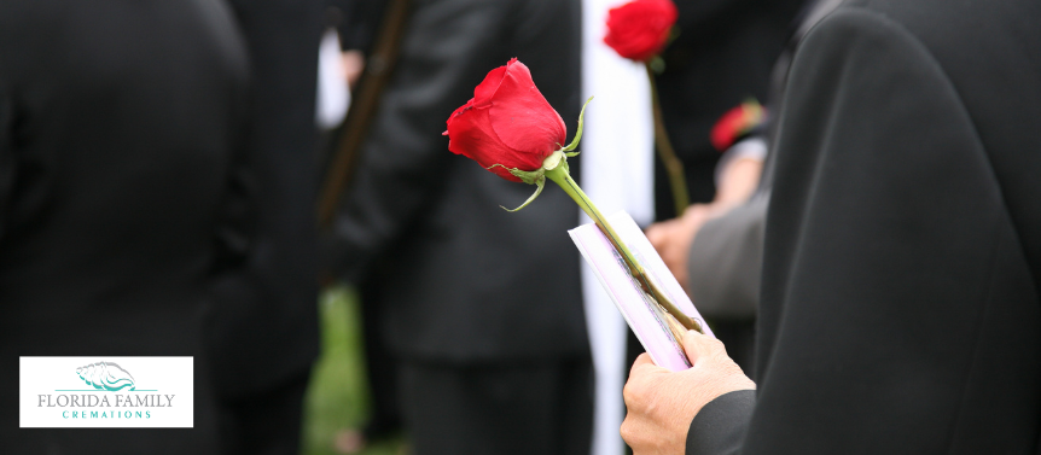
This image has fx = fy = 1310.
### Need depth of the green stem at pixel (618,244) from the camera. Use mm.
It's roughly 796 millimetres from the lens.

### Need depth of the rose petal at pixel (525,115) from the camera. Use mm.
It's roughly 776 millimetres from the lens.

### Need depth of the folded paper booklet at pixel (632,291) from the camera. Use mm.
It's roughly 799 millimetres from the lens.

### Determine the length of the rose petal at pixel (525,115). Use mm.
Around 58 millimetres, longest side.

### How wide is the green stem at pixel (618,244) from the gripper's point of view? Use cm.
Approximately 0.5 centimetres.

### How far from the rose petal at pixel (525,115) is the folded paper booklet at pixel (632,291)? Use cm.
12.6 centimetres or so.

